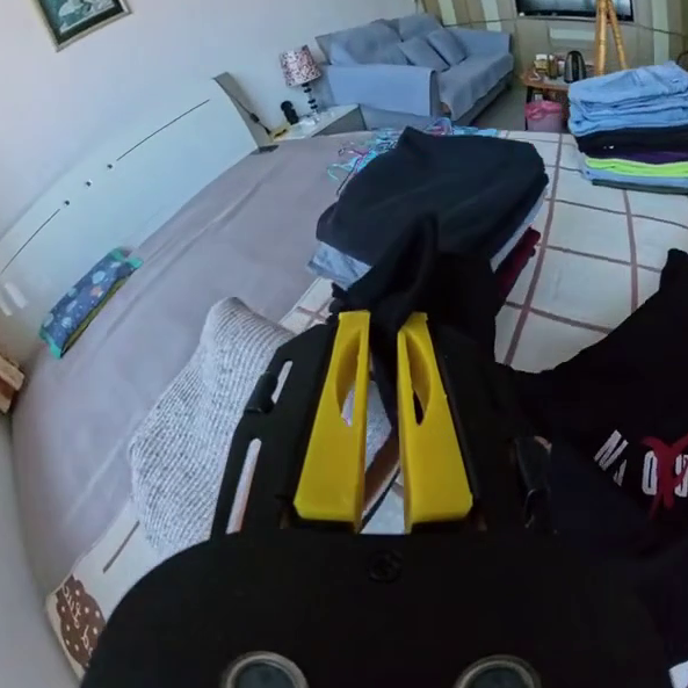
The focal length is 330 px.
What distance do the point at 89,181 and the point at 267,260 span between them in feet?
4.99

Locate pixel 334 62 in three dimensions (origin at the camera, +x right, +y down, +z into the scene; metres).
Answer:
(-0.126, -2.329, 2.081)

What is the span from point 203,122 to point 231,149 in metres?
0.28

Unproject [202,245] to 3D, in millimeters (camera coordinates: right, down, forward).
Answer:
(-643, -431, 1352)

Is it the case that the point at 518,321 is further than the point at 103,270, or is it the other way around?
the point at 103,270

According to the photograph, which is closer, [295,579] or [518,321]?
[295,579]

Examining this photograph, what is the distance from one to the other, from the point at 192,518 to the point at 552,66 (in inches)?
143.93

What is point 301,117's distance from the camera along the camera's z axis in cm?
232.7

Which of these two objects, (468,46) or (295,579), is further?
(468,46)

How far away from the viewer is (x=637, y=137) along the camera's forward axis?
21.00 inches

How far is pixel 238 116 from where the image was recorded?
1.94 m

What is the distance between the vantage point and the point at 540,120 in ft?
5.93

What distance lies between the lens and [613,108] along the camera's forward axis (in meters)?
0.53

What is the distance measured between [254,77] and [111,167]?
1.26 metres

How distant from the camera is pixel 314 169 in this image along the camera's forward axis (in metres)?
1.44

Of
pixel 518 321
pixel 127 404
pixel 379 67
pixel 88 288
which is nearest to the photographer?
pixel 518 321

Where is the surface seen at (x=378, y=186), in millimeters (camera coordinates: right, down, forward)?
(56, -265, 505)

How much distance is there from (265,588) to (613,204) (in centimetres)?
106.4

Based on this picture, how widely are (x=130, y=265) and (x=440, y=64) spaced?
10.953 ft

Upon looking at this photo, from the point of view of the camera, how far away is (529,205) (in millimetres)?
449

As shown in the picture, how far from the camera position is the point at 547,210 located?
731 mm

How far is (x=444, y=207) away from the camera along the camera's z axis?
425 millimetres

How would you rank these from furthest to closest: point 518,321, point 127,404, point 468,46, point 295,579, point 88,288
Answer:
point 468,46 → point 88,288 → point 127,404 → point 518,321 → point 295,579
